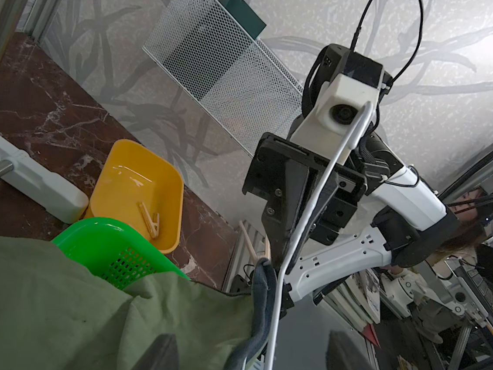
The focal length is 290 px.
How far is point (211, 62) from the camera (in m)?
0.641
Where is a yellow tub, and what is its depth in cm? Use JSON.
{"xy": [139, 177], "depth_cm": 66.1}
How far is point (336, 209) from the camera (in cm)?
26.3
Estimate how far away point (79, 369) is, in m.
0.254
